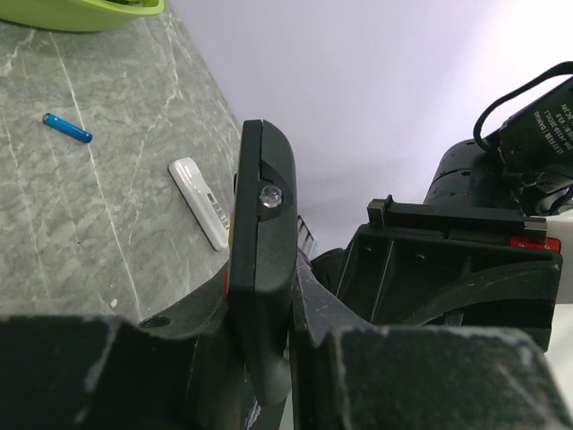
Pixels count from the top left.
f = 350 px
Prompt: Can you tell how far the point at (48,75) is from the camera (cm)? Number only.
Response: 34.2

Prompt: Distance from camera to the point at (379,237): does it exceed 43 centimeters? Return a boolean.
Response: false

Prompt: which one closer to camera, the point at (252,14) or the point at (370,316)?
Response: point at (370,316)

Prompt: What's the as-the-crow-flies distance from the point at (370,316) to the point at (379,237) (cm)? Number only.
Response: 4.4

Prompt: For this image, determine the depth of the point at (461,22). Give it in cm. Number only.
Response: 64.2

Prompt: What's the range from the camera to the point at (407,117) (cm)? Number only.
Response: 71.5

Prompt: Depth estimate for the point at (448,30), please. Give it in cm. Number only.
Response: 65.0

